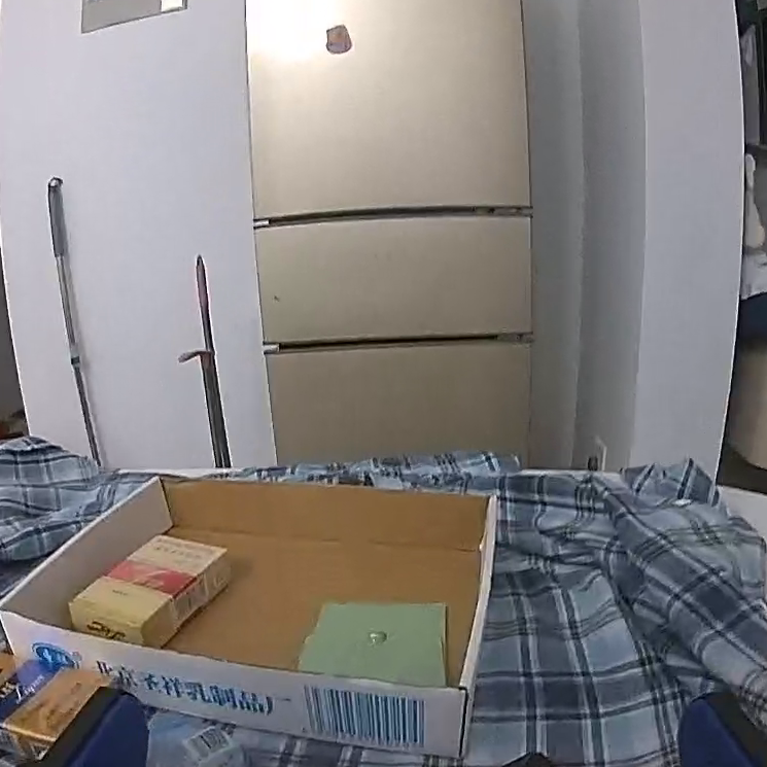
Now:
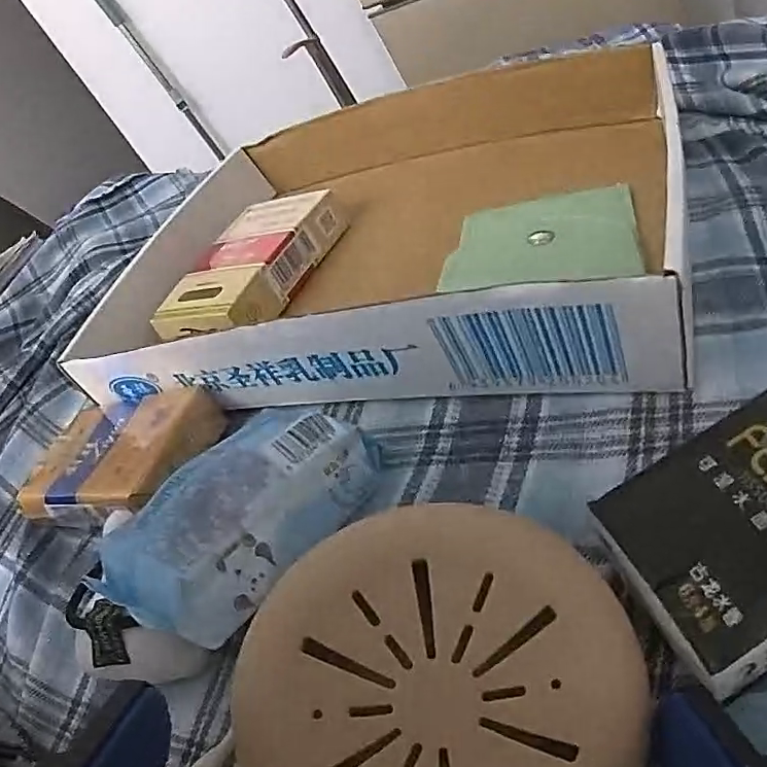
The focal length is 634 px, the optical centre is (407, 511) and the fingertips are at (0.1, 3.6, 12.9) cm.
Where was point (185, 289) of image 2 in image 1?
[102, 591]
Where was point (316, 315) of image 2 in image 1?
[221, 660]
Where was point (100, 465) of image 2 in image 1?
[24, 707]
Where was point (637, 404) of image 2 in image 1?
[426, 762]
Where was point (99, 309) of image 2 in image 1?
[29, 577]
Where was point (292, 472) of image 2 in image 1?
[200, 762]
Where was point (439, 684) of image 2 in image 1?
out of view
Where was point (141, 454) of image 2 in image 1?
[64, 712]
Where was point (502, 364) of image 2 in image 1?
[343, 724]
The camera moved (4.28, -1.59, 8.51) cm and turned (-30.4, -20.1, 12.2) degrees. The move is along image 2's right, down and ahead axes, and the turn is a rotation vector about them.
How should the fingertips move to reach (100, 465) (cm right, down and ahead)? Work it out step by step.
Same point in image 1: (24, 707)
Lens distortion: too large to triangulate
Depth ≈ 21.0 cm
Right of the camera ≈ -11.1 cm
Down from the camera ≈ -1.7 cm
From the fingertips = (right, down, depth) - fingertips = (-11.1, -1.7, 21.0) - (0.1, 3.6, 12.9) = (-11.2, -5.3, 8.1) cm
Between the fingers? no
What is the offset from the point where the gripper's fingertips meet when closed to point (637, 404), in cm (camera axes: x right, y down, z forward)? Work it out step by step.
Same point in image 1: (426, 762)
Lens distortion: too large to triangulate
Depth ≈ 16.0 cm
Right of the camera ≈ 6.2 cm
Down from the camera ≈ -2.9 cm
From the fingertips = (right, down, depth) - fingertips = (6.2, -2.9, 16.0) - (0.1, 3.6, 12.9) = (6.1, -6.5, 3.1) cm
Between the fingers? no
